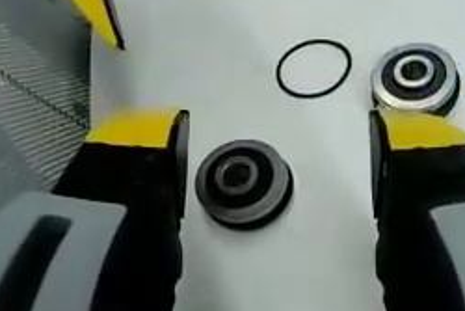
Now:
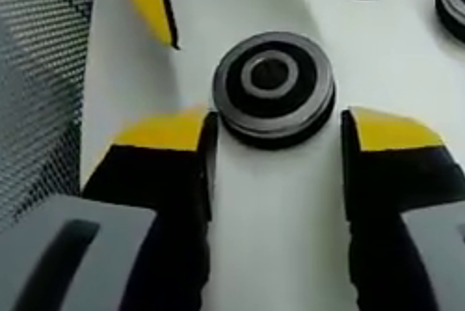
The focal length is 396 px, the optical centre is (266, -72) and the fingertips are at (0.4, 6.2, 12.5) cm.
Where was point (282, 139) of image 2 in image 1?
[254, 221]
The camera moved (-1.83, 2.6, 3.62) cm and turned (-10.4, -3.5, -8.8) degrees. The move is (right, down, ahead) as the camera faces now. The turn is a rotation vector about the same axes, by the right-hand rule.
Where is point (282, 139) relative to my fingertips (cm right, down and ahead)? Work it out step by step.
Same point in image 1: (254, 221)
Lens distortion: too large to triangulate
Estimated depth ≈ 11.8 cm
Right of the camera ≈ 0.5 cm
Down from the camera ≈ 7.0 cm
Offset = (right, down, depth) − fingertips = (0.5, 7.0, 11.8) − (0.4, 6.2, 12.5) = (0.1, 0.8, -0.7) cm
Between the fingers? yes
